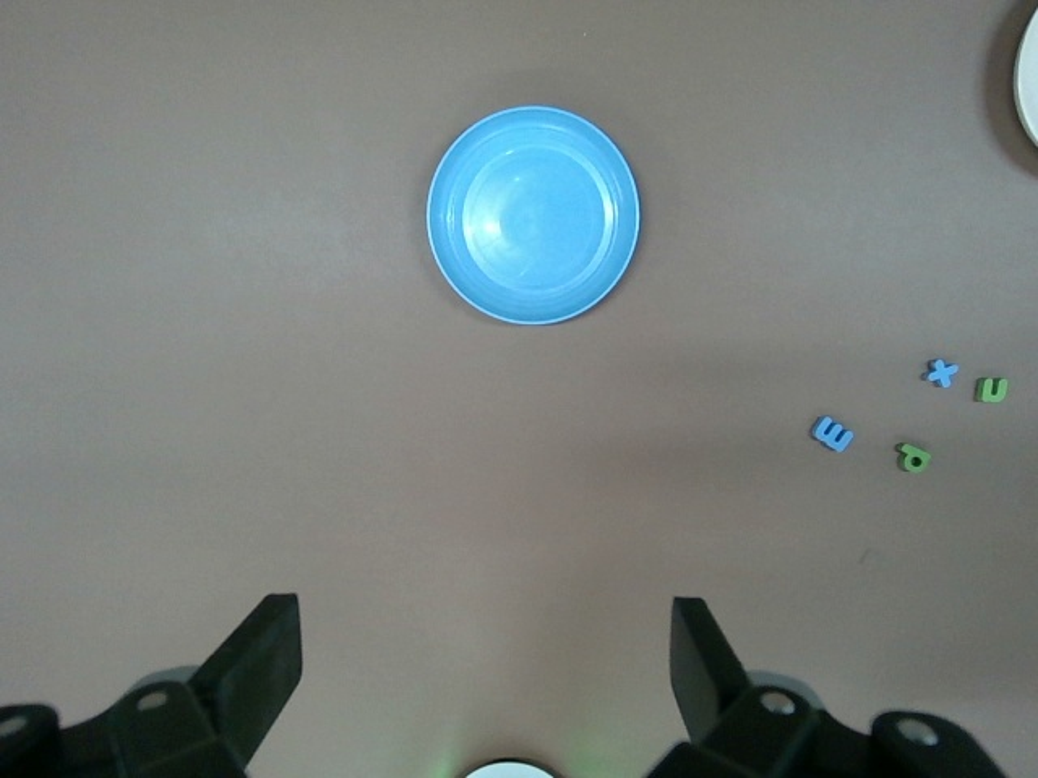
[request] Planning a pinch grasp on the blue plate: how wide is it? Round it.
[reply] roughly 0.20 m
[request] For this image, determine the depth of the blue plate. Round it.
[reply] roughly 0.61 m
